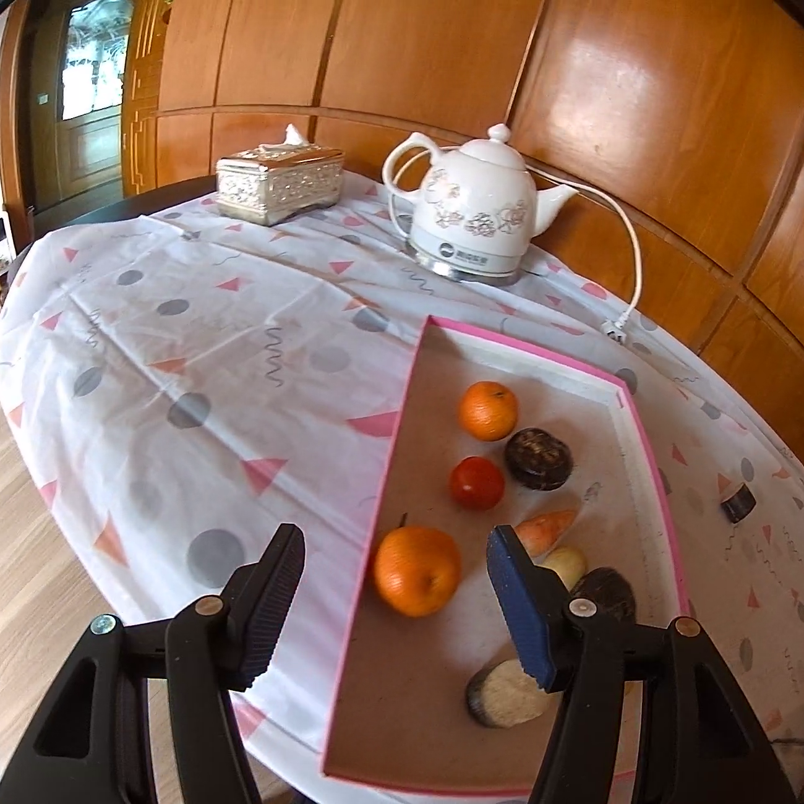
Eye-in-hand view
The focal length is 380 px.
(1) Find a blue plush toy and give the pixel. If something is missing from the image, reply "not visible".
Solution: not visible
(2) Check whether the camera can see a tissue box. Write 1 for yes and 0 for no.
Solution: 1
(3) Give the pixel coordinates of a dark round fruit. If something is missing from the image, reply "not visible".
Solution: (537, 459)
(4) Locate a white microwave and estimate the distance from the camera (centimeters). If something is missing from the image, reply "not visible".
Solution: not visible
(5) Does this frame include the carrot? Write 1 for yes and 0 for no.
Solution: 1
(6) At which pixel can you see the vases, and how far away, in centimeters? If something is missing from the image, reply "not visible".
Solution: not visible
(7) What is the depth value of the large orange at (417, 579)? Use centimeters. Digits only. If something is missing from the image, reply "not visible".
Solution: 14.2
